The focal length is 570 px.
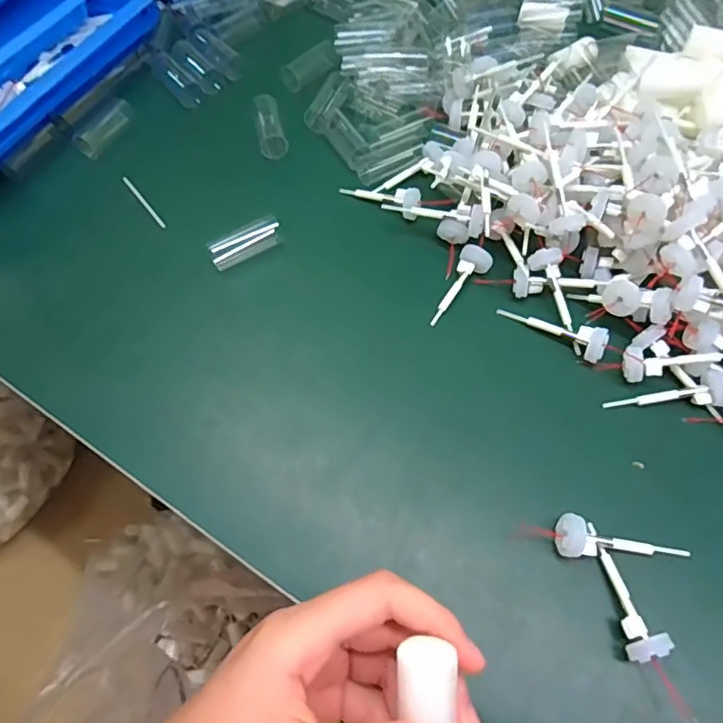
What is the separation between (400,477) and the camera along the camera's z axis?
12.43 inches

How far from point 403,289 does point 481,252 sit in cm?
5.6

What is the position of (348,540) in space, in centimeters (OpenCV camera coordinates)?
(-0.7, 9.4, 29.9)

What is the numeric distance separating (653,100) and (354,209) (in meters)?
0.217

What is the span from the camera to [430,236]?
39.2cm

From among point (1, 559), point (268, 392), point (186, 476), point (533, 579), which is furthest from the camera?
point (1, 559)

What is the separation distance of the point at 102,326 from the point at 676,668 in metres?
0.371

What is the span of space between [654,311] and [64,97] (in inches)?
17.57

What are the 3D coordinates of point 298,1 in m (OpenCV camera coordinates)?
(-0.060, -0.340, 0.537)

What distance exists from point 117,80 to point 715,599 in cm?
54.5

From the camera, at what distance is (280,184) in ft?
1.388

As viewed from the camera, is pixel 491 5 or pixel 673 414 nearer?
pixel 673 414

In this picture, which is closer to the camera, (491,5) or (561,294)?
(561,294)

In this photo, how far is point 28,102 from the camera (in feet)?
1.365

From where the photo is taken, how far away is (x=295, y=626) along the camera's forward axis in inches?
7.84

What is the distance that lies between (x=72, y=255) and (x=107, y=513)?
0.805 metres

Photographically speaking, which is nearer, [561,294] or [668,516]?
[668,516]

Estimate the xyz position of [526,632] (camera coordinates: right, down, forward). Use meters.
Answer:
(0.080, 0.132, 0.277)

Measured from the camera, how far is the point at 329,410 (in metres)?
0.341

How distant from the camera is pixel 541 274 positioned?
1.179ft

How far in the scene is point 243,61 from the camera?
483 millimetres

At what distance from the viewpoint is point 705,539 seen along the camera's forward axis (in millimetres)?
295

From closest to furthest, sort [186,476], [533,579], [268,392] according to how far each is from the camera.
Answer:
1. [533,579]
2. [186,476]
3. [268,392]
